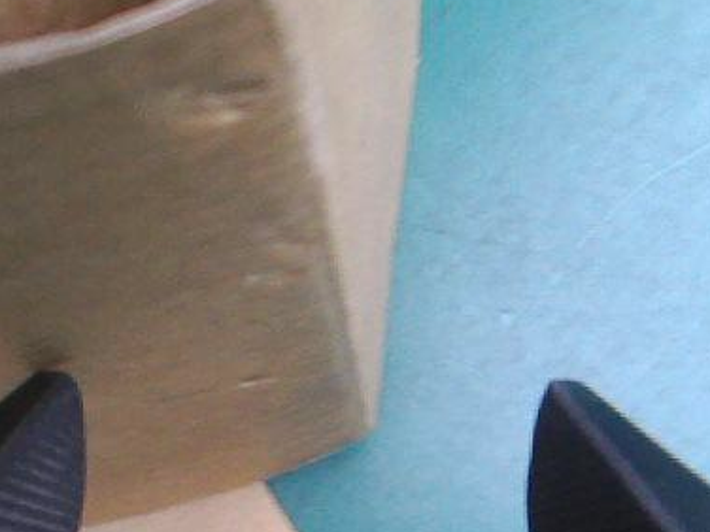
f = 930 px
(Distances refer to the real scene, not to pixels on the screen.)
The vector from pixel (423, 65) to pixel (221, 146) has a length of 0.18 m.
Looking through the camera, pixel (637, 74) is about 0.25 m away.
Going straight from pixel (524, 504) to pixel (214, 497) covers 0.07 m.
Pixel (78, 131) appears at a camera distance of 0.08 m.
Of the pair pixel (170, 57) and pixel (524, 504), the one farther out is pixel (524, 504).
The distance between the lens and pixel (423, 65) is 0.26 m.
